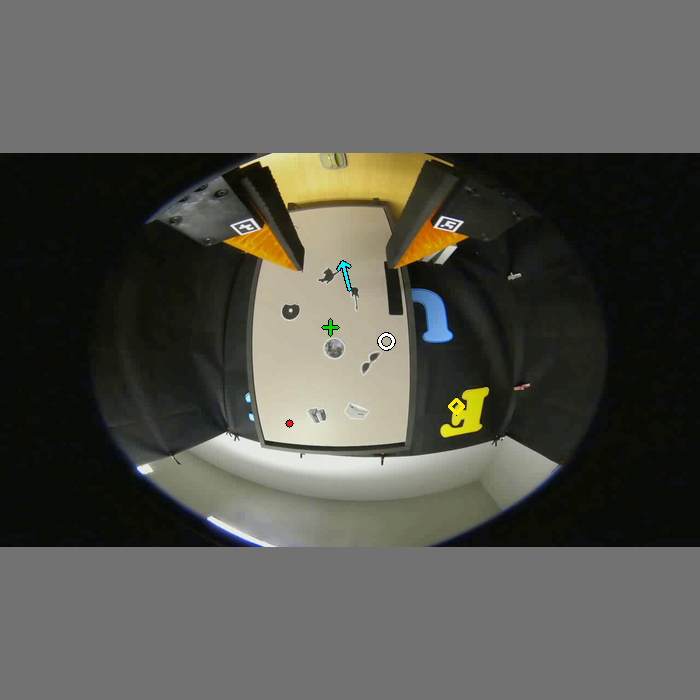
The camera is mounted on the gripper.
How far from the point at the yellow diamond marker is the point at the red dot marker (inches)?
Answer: Around 35.4 inches
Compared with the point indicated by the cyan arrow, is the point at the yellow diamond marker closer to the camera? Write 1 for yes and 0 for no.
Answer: 0
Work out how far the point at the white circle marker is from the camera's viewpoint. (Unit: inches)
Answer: Around 15.2 inches
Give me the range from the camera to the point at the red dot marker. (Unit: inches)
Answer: Around 14.8 inches
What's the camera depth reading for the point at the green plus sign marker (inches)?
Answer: Around 15.3 inches
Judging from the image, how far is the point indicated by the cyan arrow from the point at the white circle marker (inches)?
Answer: Around 9.5 inches
